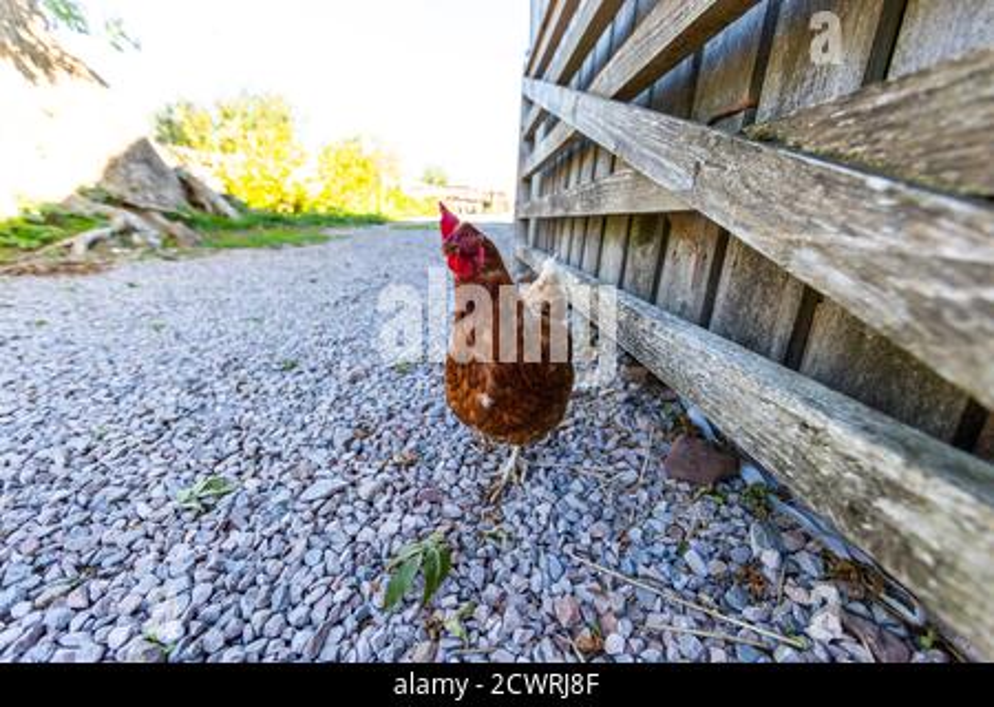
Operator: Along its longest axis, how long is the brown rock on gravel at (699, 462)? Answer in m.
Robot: I'd say 0.094 m.
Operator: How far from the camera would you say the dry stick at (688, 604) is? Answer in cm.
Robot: Depth: 50.0 cm.
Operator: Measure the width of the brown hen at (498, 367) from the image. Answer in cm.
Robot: Just about 17.0 cm.
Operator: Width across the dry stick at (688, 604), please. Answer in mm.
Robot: Best guess: 5 mm.
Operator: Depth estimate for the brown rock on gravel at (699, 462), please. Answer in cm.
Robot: 64.2 cm, roughly.
